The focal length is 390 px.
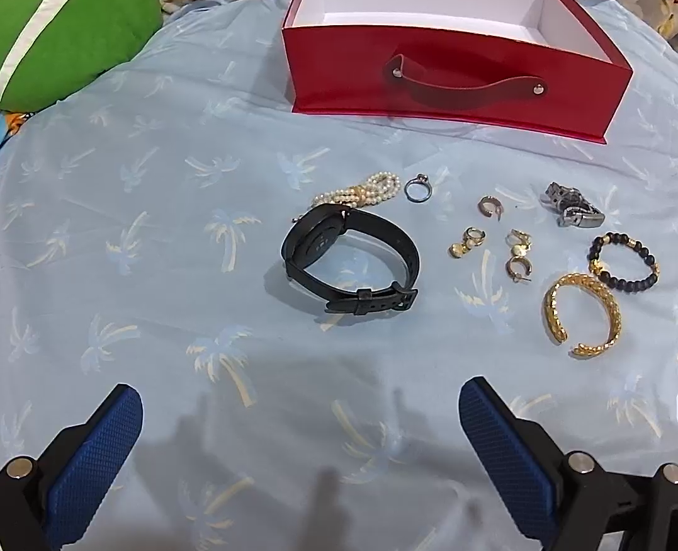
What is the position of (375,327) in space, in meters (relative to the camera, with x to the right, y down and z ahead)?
(0.022, 0.031, 0.230)

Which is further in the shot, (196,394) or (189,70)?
(189,70)

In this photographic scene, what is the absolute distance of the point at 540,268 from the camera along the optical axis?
24.5cm

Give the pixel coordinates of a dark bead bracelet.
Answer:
(625, 259)

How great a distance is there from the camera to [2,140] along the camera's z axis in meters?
0.388

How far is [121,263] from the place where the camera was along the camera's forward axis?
0.861ft

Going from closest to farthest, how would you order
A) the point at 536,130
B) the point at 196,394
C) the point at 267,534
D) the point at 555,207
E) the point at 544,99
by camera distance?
the point at 267,534, the point at 196,394, the point at 555,207, the point at 544,99, the point at 536,130

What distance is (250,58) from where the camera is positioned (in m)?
0.420

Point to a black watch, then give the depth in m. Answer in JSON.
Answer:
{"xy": [351, 264], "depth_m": 0.253}

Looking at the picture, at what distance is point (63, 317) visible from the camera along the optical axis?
237 millimetres

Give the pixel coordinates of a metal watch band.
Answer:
[571, 204]

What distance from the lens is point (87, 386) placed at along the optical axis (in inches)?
8.27

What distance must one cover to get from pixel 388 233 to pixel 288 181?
0.100 m

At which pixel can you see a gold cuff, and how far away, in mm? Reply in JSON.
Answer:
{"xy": [581, 315], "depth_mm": 224}

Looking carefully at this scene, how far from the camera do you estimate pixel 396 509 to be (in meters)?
0.174

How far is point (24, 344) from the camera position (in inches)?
8.80

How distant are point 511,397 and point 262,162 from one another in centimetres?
25.5

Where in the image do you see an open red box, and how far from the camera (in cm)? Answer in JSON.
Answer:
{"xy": [455, 69], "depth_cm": 28.7}

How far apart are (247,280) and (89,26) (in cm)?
52.9

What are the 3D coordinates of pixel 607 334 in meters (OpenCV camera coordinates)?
(0.183, 0.040, 0.215)

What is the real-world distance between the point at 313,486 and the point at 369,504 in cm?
3.1

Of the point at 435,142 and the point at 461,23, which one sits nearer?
the point at 435,142

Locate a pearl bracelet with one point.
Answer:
(357,190)
